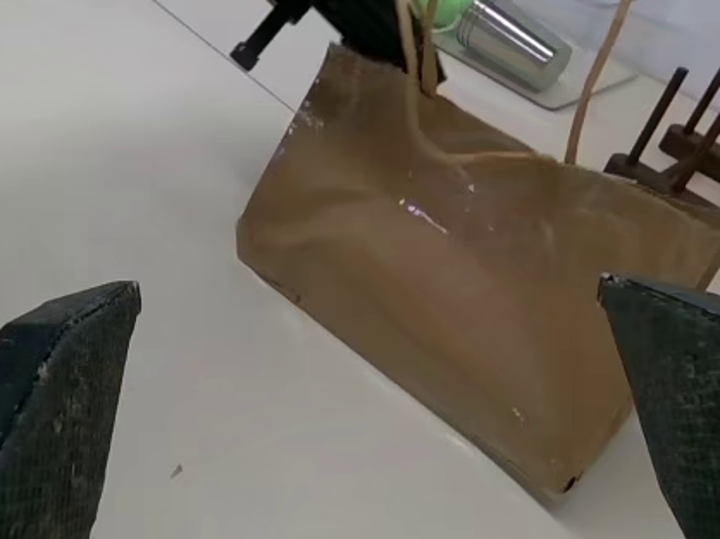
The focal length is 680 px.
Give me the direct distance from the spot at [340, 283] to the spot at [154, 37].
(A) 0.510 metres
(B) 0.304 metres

(B)

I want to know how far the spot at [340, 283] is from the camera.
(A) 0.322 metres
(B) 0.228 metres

(A)

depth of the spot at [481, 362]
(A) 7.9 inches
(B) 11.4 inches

(B)

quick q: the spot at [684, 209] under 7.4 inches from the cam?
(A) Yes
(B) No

(B)

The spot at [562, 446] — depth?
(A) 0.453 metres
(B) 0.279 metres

(B)

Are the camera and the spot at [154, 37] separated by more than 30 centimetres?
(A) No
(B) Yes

(B)

